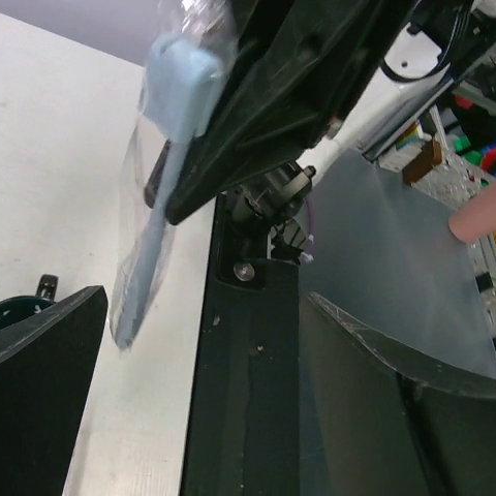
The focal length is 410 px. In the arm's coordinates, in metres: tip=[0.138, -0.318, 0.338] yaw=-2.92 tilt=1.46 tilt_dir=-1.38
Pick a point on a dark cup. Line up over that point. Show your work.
Dark cup: at (16, 309)
Spot straight below the gripper: (100, 431)
Gap right in the image ≈ -0.096 m
Gap up in the image ≈ 0.082 m
Image right, in the arm's axes = (cos(yaw), sin(yaw)) = (cos(-2.92), sin(-2.92)) = (-0.976, -0.220)
Image up, in the arm's axes = (-sin(yaw), cos(yaw)) = (0.220, -0.976)
Move = gap right × image right + gap up × image up = -0.096 × (-0.976, -0.220) + 0.082 × (0.220, -0.976) = (0.112, -0.059) m
Target = tip + move = (0.138, -0.318) + (0.112, -0.059) = (0.250, -0.377) m
Distance to move = √(0.112² + (-0.059)²) = 0.127 m
Lined up already (within 0.02 m)? 0.127 ≥ 0.02, so no
